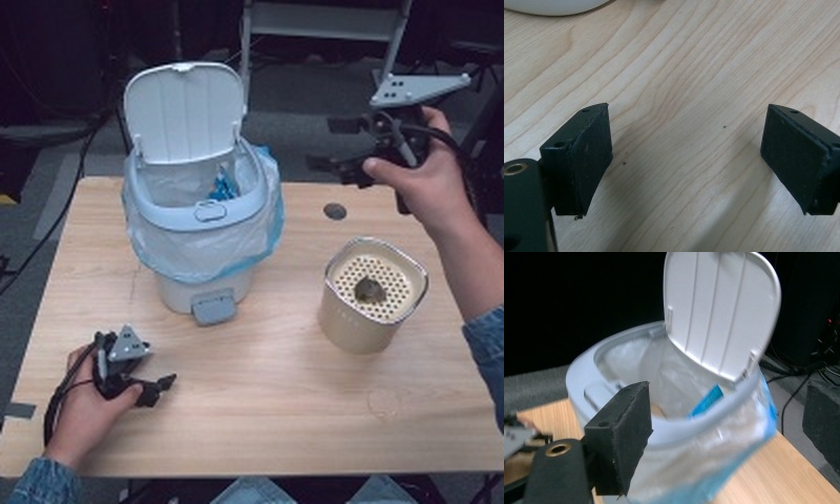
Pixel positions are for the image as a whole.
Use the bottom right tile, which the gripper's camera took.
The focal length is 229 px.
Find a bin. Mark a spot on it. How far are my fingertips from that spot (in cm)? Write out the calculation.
Where the fingertips would meet: pixel (725, 395), depth: about 11.2 cm
Bin: pixel (686, 425), depth: about 20.1 cm
Ahead = object depth - fingertip depth = 20.1 - 11.2 = 8.9 cm
Right of the fingertips: about -2.7 cm
Down from the fingertips: about 3.3 cm
Total distance = sqrt(ahead^2 + right^2 + down^2) = sqrt(8.9^2 + (-2.7)^2 + 3.3^2) = 9.9 cm
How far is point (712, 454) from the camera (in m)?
0.215
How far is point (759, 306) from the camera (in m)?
0.233
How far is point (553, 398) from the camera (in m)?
1.402
